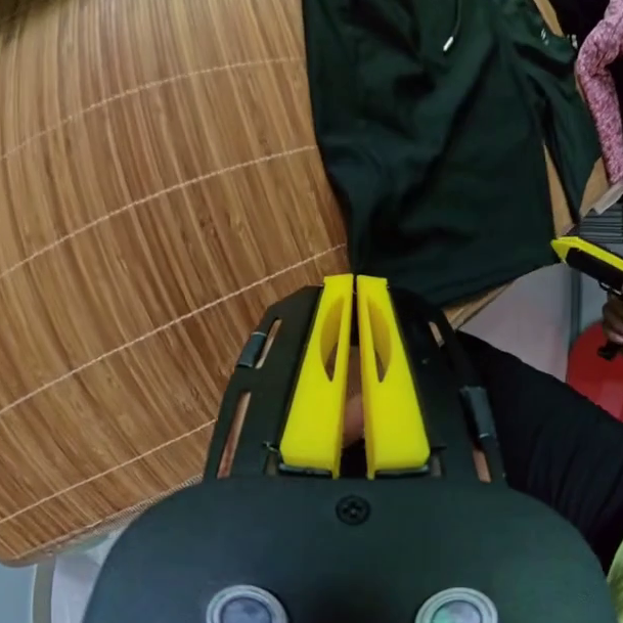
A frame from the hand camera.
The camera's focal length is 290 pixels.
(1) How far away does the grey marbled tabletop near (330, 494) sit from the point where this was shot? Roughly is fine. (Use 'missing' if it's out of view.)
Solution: missing
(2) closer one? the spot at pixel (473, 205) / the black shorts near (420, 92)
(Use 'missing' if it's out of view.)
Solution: the black shorts near (420, 92)
